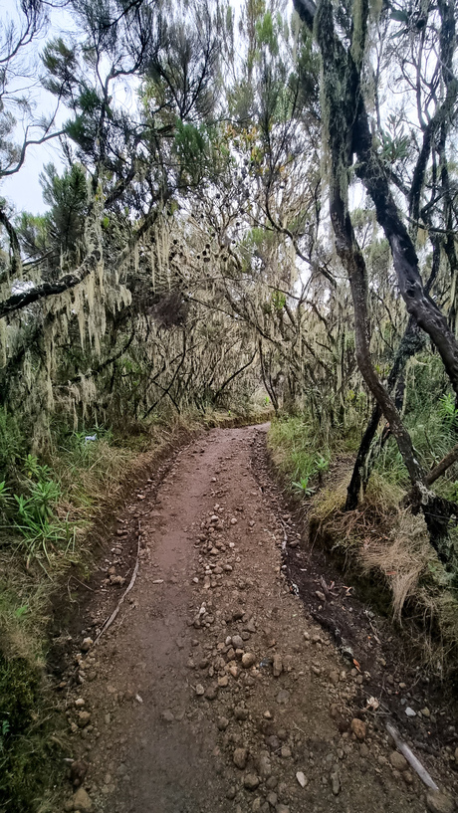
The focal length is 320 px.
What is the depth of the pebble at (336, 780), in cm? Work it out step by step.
Endpoints: (334, 769), (337, 795)
Physical span ≈ 12.0 cm
Span in the image = sqrt((337 - 334)^2 + (795 - 769)^2) = 26 px
Distance = focal length * physical span / span in the image = 320 * 12.0 / 26 = 147.7 cm
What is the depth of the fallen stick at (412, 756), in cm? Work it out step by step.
Endpoints: (385, 722), (436, 792)
Physical span ≈ 41.6 cm
Span in the image = sqrt((436 - 385)^2 + (792 - 722)^2) = 87 px
Distance = focal length * physical span / span in the image = 320 * 41.6 / 87 = 153.0 cm
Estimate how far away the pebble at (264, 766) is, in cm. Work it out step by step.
Endpoints: (262, 751), (265, 778)
Physical span ≈ 13.2 cm
Span in the image = sqrt((265 - 262)^2 + (778 - 751)^2) = 27 px
Distance = focal length * physical span / span in the image = 320 * 13.2 / 27 = 156.4 cm
